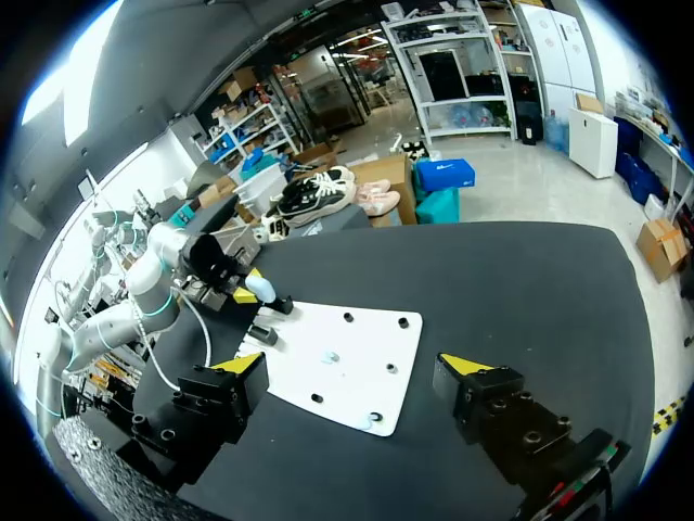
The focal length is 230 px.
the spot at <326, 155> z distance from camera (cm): 254
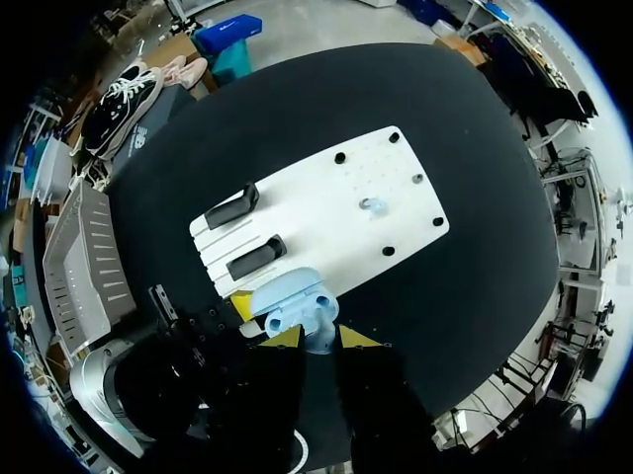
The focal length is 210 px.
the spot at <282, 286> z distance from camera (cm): 11
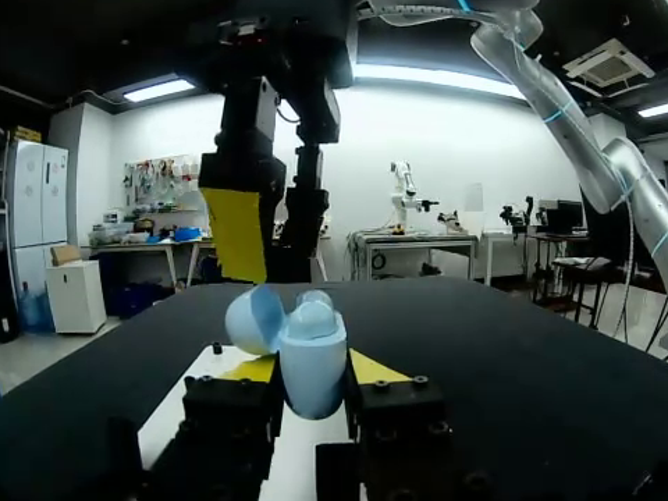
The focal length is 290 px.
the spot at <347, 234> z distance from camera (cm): 309
